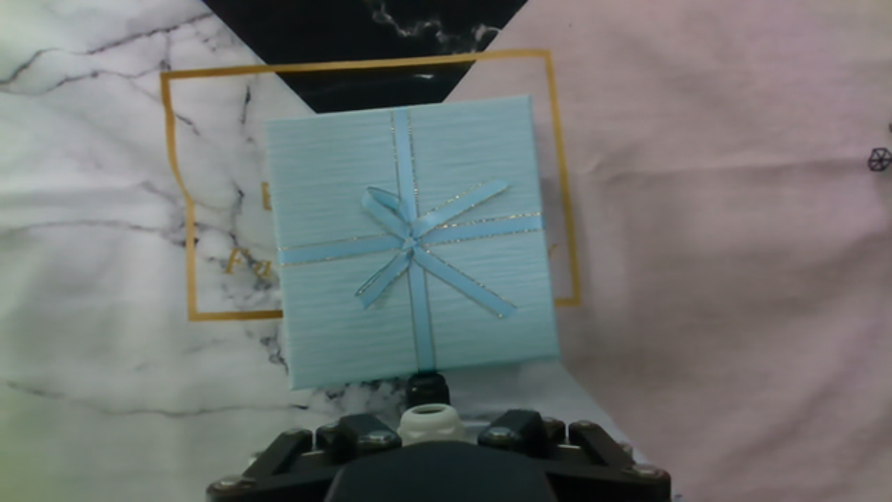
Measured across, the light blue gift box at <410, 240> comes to 0.148 meters.
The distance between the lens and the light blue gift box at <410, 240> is 0.351 meters.
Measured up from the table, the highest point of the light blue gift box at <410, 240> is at 0.071 meters.
